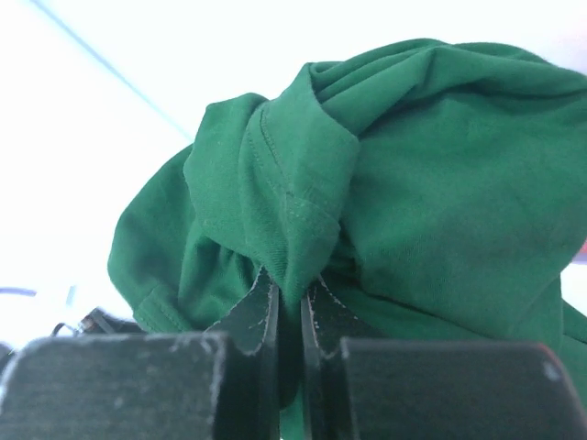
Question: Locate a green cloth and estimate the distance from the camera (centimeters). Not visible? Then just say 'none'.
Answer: (413, 183), 15.4 cm

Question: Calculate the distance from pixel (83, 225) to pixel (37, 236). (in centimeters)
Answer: 9.4

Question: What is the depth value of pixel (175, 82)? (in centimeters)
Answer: 85.1

